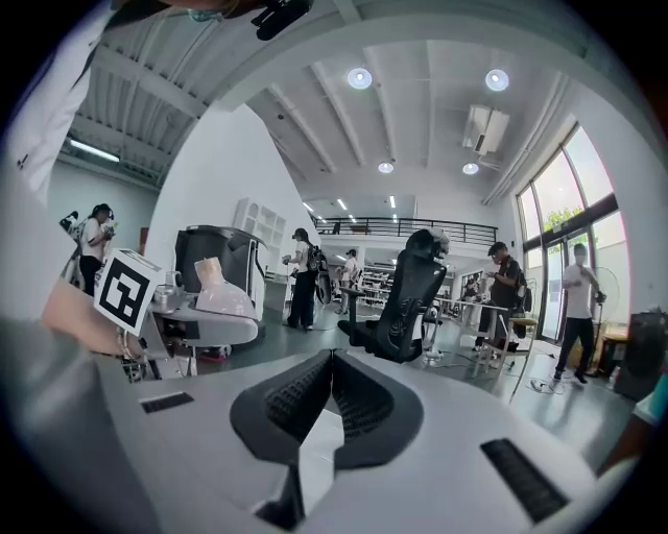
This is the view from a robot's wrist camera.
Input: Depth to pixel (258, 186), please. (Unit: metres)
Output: 2.44
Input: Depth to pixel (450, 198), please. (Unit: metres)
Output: 4.99
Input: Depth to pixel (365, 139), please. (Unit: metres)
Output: 4.51
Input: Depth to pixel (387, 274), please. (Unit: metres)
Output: 5.80
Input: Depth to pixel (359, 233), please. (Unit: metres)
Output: 6.44
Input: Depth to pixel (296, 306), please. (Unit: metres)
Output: 2.29
